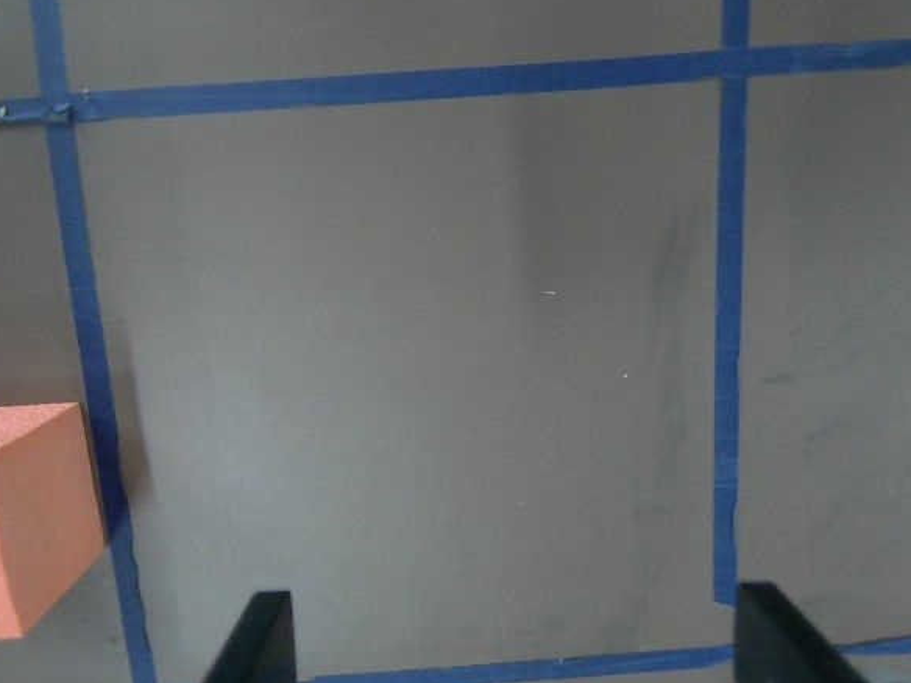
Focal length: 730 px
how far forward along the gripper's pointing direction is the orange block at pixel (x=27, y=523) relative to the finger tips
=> The orange block at pixel (x=27, y=523): 8.2 cm.
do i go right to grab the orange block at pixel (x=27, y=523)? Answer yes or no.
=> No.
